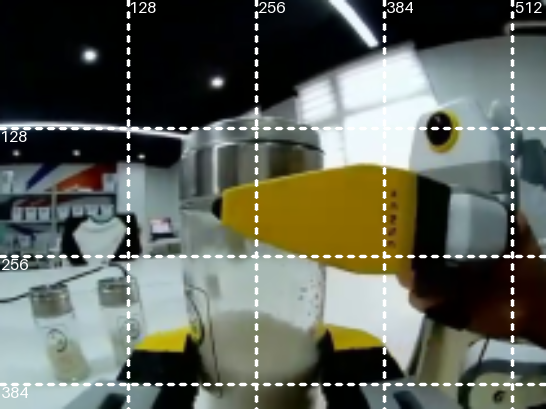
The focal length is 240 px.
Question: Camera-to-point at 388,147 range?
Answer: ~2147 mm

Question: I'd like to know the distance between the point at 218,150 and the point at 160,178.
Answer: ~5827 mm

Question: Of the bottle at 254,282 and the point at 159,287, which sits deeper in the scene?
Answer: the point at 159,287

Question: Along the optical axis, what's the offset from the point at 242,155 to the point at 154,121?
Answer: ~3753 mm

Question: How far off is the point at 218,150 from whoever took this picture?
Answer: ~71 mm

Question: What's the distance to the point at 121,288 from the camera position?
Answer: ~176 mm

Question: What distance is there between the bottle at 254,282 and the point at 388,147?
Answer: ~2450 mm

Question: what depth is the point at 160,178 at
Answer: ~5233 mm

